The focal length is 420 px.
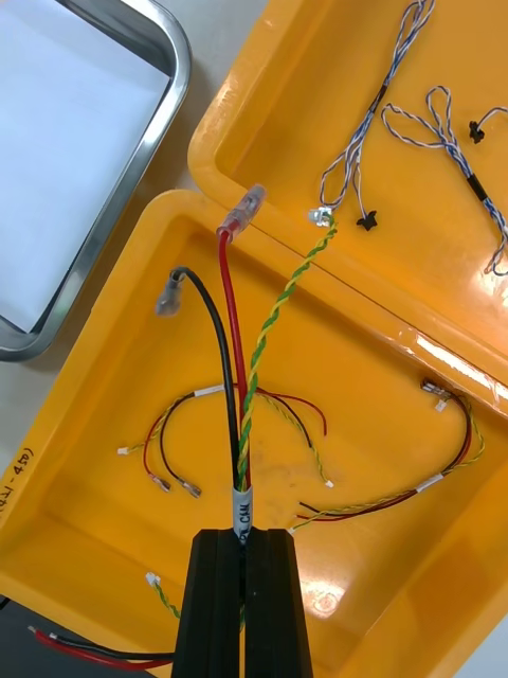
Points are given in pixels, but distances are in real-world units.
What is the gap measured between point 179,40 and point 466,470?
374 millimetres

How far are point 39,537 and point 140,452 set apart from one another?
103 millimetres

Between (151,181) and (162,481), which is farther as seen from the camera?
(162,481)

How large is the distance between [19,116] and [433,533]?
0.456 meters

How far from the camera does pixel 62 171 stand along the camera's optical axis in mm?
299

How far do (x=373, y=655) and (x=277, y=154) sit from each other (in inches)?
16.34

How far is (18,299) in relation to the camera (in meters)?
0.318

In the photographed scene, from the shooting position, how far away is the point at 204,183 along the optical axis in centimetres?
23.6

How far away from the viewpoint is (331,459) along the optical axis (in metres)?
0.337

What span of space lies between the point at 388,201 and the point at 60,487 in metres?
0.344

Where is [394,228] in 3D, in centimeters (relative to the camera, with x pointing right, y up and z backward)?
(10.7, 7.9, -29.9)

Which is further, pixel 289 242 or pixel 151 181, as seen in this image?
pixel 151 181

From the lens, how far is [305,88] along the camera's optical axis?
0.283 metres

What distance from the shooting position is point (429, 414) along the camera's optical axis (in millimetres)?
328

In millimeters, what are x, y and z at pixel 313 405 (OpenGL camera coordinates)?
(54, -52, -328)

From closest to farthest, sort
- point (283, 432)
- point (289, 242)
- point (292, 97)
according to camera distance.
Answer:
point (289, 242) → point (292, 97) → point (283, 432)

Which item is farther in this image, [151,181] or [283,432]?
[283,432]

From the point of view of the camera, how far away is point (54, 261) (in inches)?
12.26

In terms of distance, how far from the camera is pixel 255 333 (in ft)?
1.043

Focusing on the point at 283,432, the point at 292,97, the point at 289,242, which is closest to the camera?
the point at 289,242

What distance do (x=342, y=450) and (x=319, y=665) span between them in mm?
208

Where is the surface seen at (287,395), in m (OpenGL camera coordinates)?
(0.033, -0.044, -0.325)

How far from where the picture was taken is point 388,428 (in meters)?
0.330
